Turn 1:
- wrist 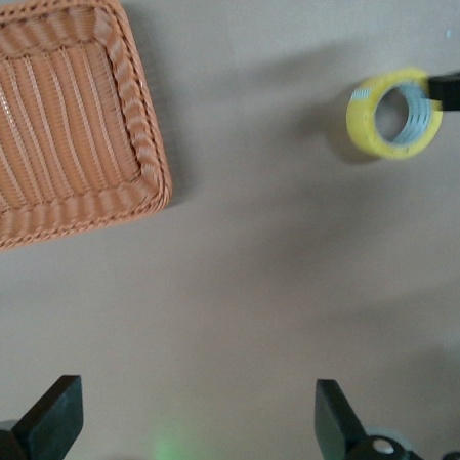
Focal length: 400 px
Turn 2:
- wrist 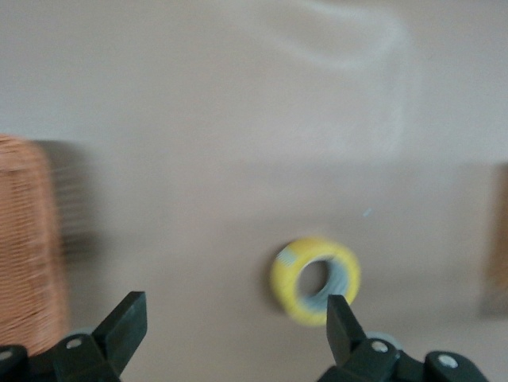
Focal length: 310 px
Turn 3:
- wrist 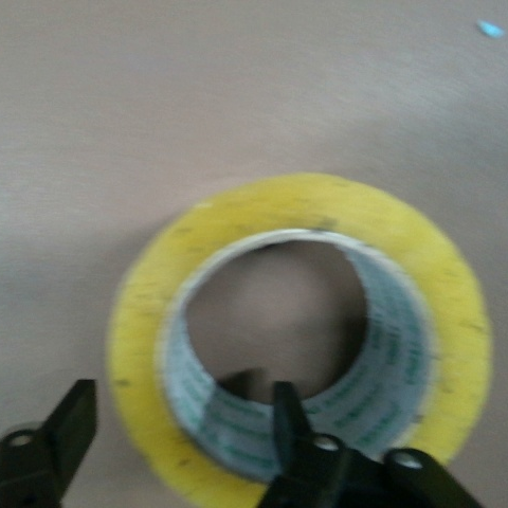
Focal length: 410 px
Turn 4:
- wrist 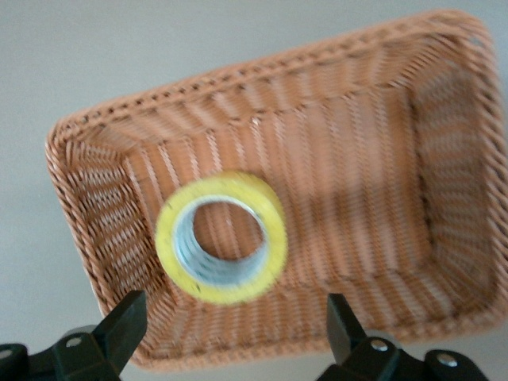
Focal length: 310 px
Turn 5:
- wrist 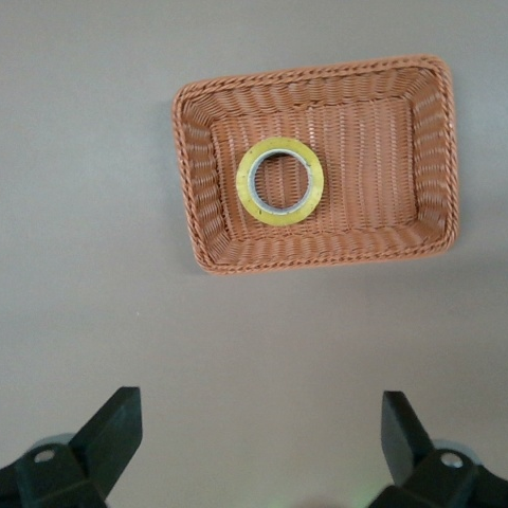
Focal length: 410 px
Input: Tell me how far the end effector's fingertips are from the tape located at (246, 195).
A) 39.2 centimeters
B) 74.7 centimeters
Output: A) 39.2 centimeters
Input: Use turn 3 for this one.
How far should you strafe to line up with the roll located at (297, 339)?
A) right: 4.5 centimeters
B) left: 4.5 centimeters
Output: A) right: 4.5 centimeters
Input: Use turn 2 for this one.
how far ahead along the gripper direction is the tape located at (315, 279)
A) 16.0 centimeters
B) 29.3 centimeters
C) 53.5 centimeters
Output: B) 29.3 centimeters
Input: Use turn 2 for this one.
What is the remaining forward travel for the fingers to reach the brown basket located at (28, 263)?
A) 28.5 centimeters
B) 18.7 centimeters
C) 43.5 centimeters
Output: B) 18.7 centimeters
